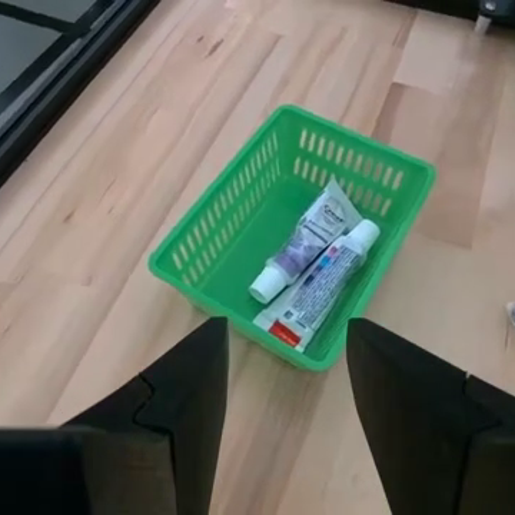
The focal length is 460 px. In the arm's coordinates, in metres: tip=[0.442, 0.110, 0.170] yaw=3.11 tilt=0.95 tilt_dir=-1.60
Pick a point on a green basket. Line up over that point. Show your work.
Green basket: at (286, 228)
Where the gripper would land: (270, 475)
Offset right in the image ≈ 0.015 m
Offset up in the image ≈ 0.160 m
Image right, in the arm's axes = (cos(yaw), sin(yaw)) = (cos(3.11), sin(3.11)) = (-1.000, 0.032)
Image up, in the arm's axes = (-sin(yaw), cos(yaw)) = (-0.032, -1.000)
Move = offset right · image right + offset up · image up = 0.015 · (-1.000, 0.032) + 0.160 · (-0.032, -1.000) = (-0.020, -0.160) m
Goal = tip + move = (0.442, 0.110) + (-0.020, -0.160) = (0.422, -0.050) m
Distance to move = √((-0.020)² + (-0.160)²) = 0.161 m
Lined up to begin with (within 0.02 m)? 0.161 ≥ 0.02, so no
